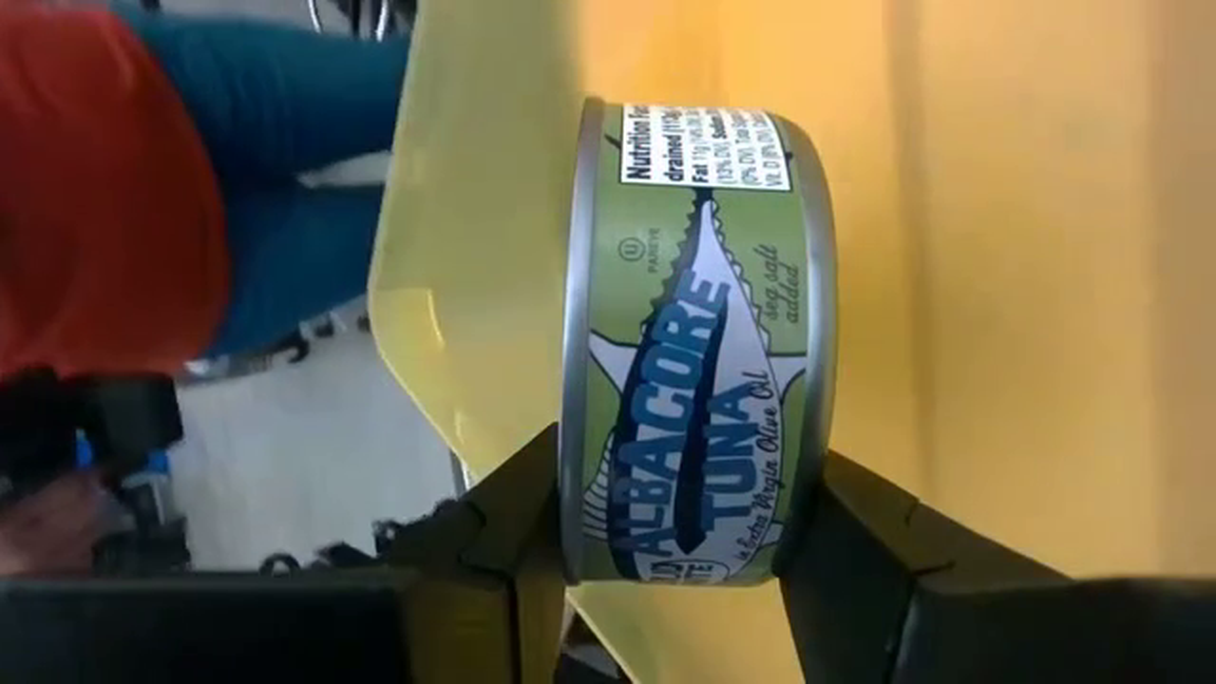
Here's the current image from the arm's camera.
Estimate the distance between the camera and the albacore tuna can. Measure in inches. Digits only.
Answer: 2.9
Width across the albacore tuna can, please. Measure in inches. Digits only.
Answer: 1.3
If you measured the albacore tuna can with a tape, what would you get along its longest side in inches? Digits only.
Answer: 2.7
